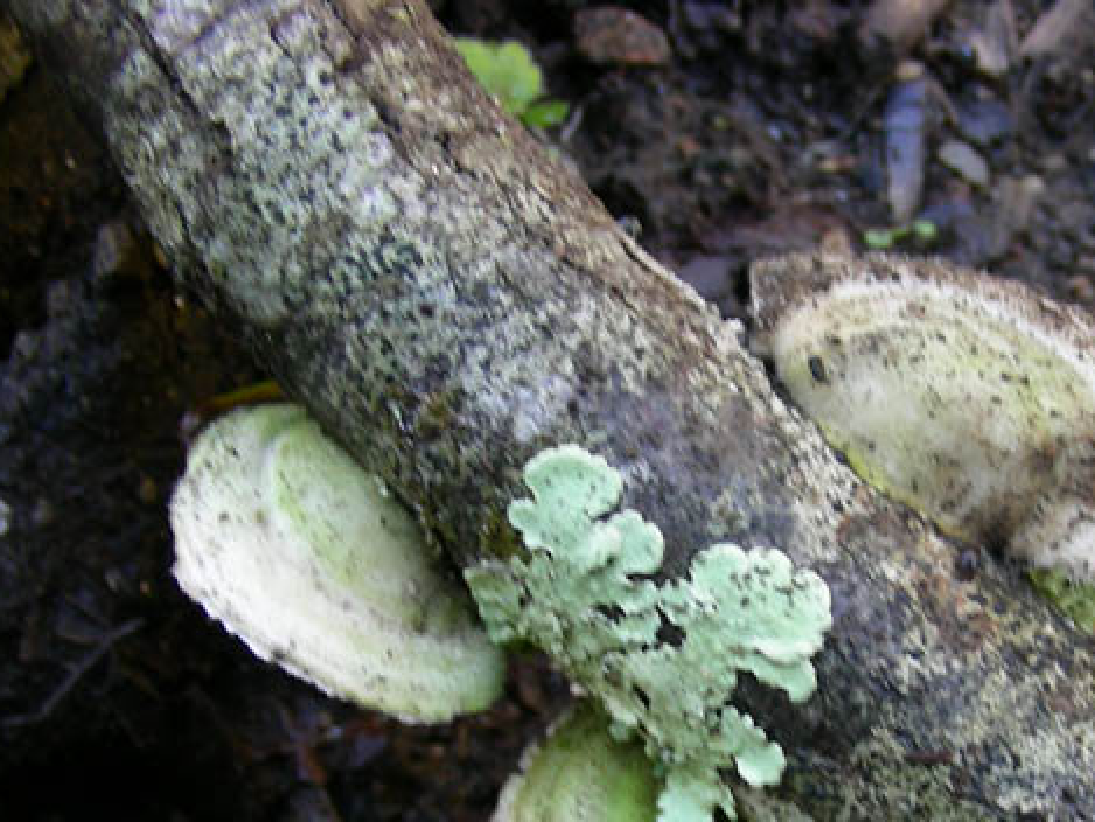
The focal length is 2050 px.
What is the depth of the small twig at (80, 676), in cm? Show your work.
Opposite edges: (19, 728), (142, 618)
Real size: about 3.3 cm
Size in the image = sqrt((142 - 19)^2 + (728 - 618)^2) = 165 px
Depth = focal length * real size / size in the image = 2050 * 3.3 / 165 = 41.0 cm
